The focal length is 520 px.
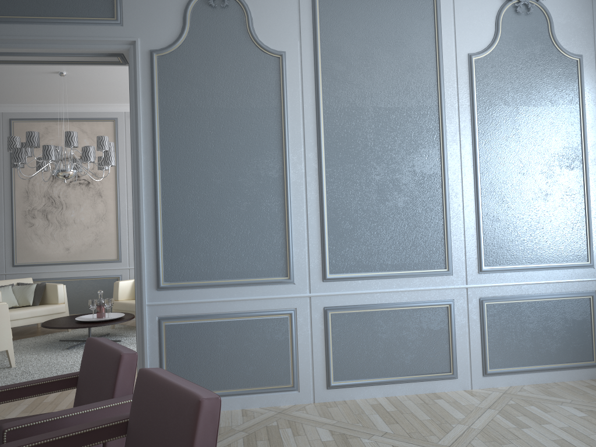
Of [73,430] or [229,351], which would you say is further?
[229,351]

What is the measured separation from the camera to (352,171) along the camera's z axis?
3.26 m

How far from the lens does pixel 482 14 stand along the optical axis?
3415 mm

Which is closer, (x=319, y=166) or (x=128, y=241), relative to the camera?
(x=319, y=166)

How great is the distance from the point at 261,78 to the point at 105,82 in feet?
10.2

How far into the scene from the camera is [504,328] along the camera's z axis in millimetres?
3361

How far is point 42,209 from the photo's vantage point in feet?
21.1

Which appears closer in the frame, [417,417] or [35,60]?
[417,417]

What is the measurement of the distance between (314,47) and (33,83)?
3748 mm

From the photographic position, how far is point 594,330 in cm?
344

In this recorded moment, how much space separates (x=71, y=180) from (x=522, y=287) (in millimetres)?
5403

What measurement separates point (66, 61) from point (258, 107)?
1258mm

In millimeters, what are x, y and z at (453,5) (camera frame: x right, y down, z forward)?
(1021, -1375, 3396)

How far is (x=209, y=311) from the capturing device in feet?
10.2

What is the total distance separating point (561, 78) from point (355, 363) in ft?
7.69

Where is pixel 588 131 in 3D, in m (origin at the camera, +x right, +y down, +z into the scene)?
(1.96, -0.56, 3.49)

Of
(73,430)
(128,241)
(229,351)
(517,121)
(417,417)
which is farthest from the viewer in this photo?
(128,241)

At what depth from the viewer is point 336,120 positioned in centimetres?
325

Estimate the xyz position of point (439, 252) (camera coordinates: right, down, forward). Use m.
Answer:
(0.91, 0.24, 3.32)

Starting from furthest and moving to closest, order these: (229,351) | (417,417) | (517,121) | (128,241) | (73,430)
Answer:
(128,241), (517,121), (229,351), (417,417), (73,430)

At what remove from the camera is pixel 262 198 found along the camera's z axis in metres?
3.17

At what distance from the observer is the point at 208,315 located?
10.2ft

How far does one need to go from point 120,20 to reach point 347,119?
4.90 feet
